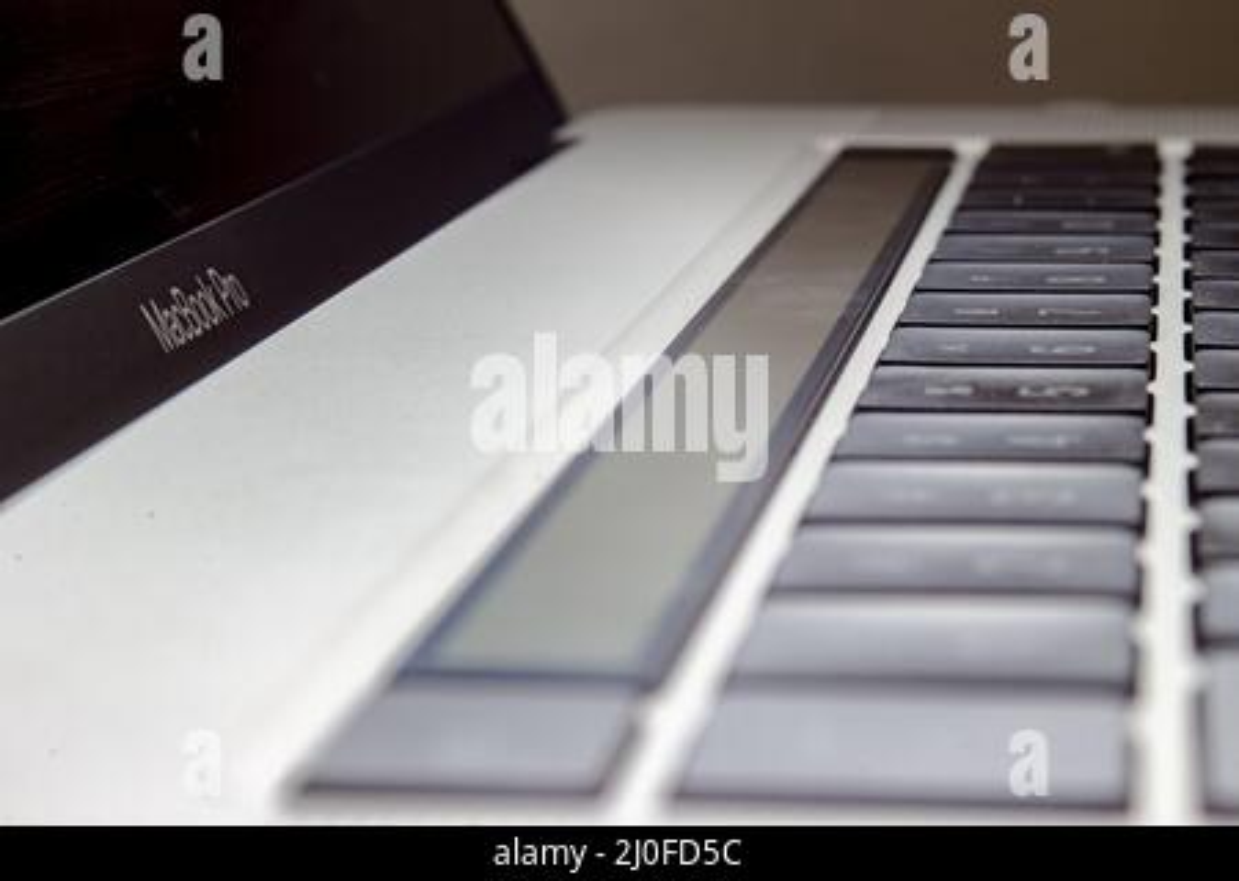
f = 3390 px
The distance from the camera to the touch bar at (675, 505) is 254 mm.
